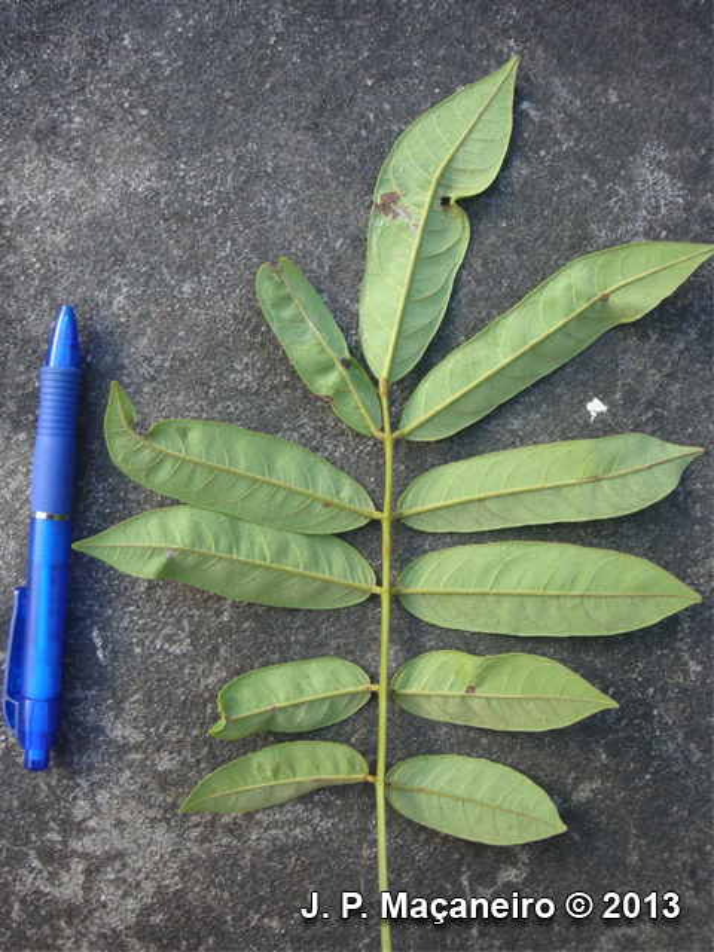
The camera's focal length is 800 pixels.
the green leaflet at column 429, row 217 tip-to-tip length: 4 inches
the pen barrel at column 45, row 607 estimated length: 2 inches
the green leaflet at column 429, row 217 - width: 1 inch
